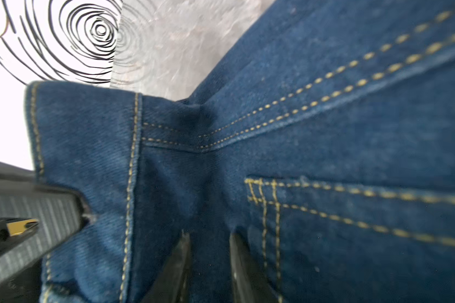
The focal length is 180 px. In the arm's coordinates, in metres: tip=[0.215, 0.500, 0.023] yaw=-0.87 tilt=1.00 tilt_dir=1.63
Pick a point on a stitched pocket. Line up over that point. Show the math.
Stitched pocket: pixel (350, 231)
Where the gripper would land: (211, 243)
Offset right in the image ≈ 0.058 m
Offset up in the image ≈ 0.023 m
Image right, in the arm's axes = (cos(yaw), sin(yaw)) = (cos(-0.87), sin(-0.87)) = (0.645, -0.764)
Image up, in the arm's axes = (-sin(yaw), cos(yaw)) = (0.764, 0.645)
Move = offset right * image right + offset up * image up = 0.058 * (0.645, -0.764) + 0.023 * (0.764, 0.645) = (0.055, -0.029) m
New position = tip + move = (0.215, 0.500) + (0.055, -0.029) = (0.270, 0.471) m
Length of the move = sqrt(0.055^2 + (-0.029)^2) = 0.062 m
Lined up to begin with (within 0.02 m)? 0.062 >= 0.02, so no
